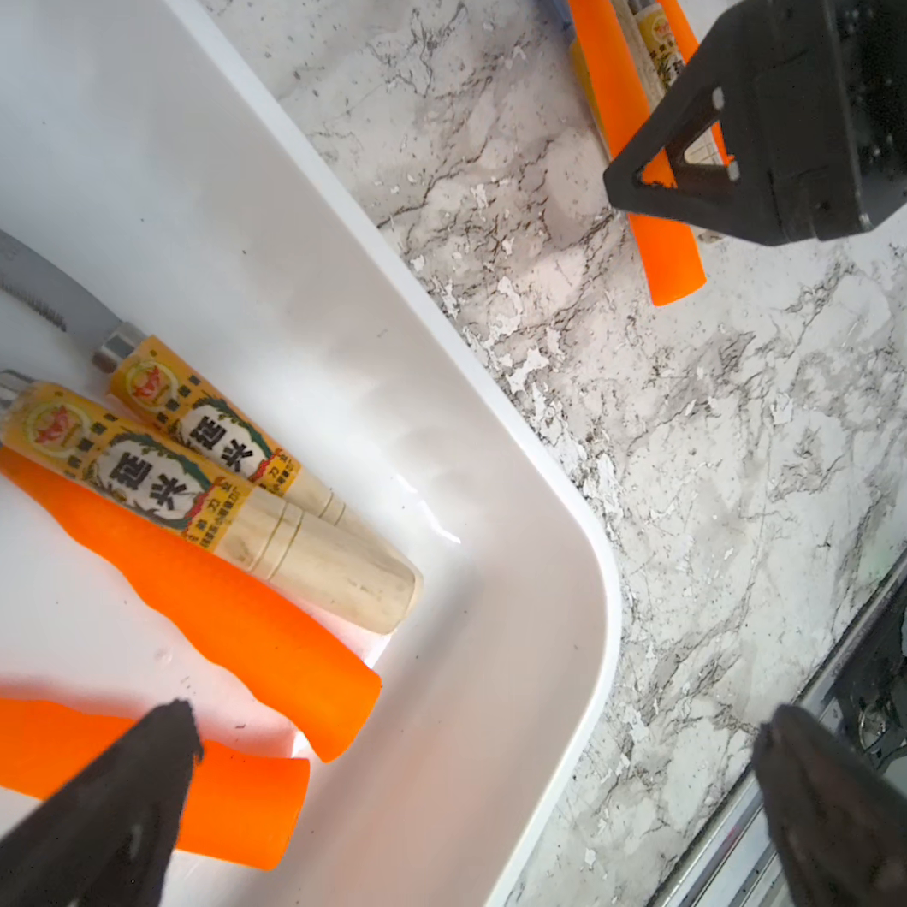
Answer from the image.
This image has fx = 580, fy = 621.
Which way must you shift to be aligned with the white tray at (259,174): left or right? Left.
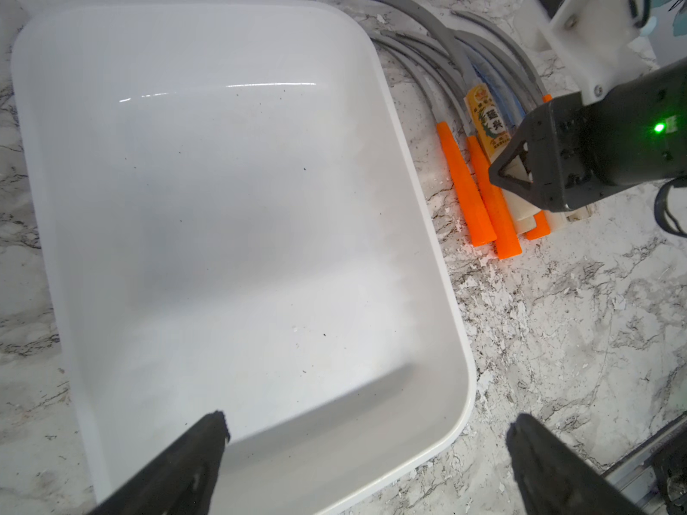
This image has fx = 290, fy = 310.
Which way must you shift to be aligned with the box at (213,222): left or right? Left.
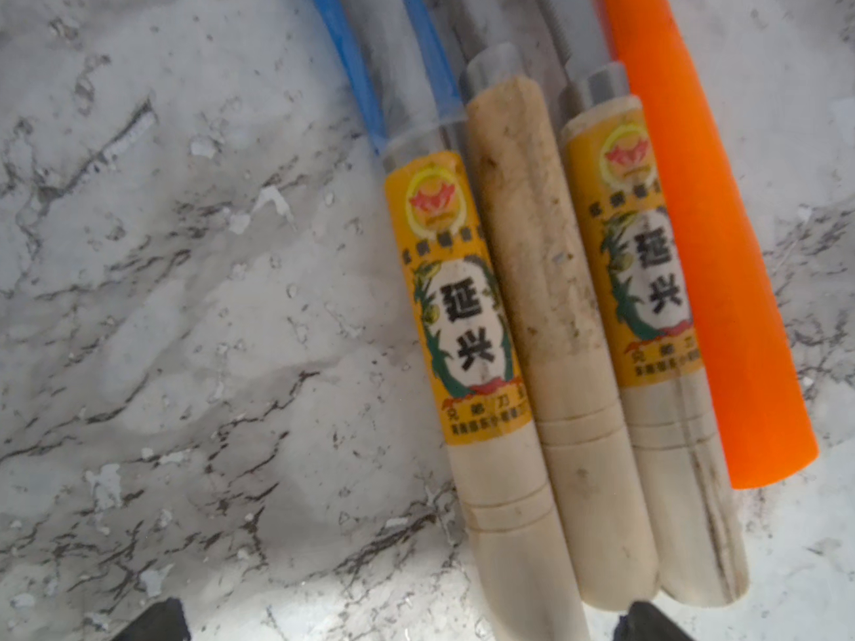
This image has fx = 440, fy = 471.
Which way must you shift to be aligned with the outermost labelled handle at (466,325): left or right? Right.
